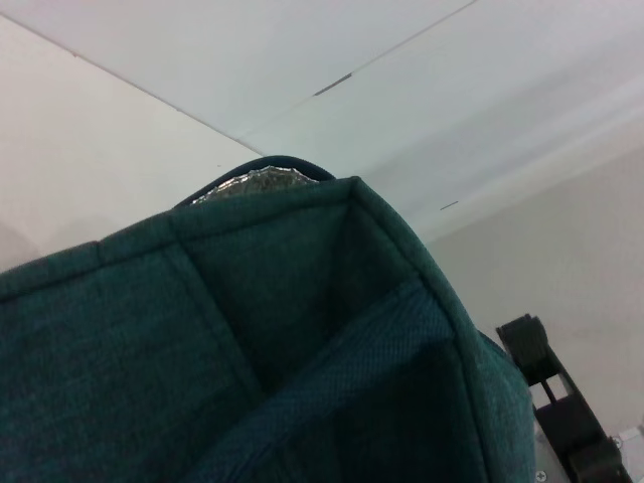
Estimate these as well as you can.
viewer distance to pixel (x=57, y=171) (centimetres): 36.4
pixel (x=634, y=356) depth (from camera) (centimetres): 149.3
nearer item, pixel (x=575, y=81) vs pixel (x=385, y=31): pixel (x=385, y=31)
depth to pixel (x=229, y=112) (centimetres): 58.0
